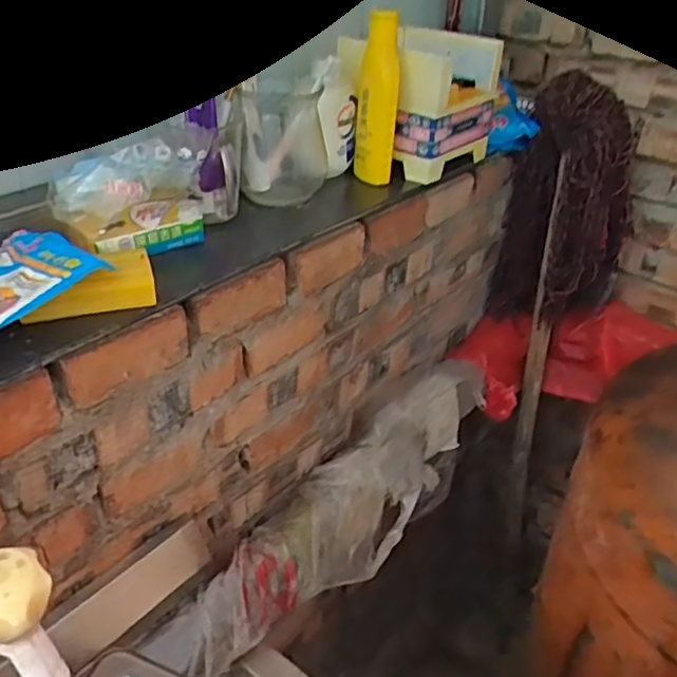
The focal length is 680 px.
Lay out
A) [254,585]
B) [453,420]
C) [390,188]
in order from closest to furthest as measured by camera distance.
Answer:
[254,585] < [390,188] < [453,420]

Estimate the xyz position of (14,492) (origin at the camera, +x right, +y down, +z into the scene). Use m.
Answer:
(-0.246, 0.117, 0.513)

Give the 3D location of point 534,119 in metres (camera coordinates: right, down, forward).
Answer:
(0.290, -0.323, 1.000)

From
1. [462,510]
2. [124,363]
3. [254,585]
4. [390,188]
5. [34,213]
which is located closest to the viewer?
[124,363]

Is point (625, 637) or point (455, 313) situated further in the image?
point (455, 313)

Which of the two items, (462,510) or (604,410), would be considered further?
(462,510)

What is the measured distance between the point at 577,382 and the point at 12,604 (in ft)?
3.289

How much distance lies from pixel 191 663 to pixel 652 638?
1.356ft

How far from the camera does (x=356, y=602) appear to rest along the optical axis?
113.7 cm

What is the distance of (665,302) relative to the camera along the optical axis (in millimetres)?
1148

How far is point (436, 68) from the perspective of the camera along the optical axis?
781 millimetres

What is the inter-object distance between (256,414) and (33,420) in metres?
0.269

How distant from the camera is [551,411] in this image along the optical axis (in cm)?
139.7

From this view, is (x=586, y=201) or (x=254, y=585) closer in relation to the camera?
(x=254, y=585)

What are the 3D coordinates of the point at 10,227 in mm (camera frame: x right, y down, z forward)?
(-289, -98, 597)

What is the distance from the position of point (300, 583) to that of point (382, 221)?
1.354 ft

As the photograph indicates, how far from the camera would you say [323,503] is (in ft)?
2.509

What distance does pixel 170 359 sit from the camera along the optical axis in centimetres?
59.0

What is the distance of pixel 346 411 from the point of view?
2.890 feet

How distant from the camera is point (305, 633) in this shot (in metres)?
1.058

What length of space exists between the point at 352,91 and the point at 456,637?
3.901ft

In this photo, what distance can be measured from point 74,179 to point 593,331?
2.848ft

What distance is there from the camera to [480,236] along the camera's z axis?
101.8 cm
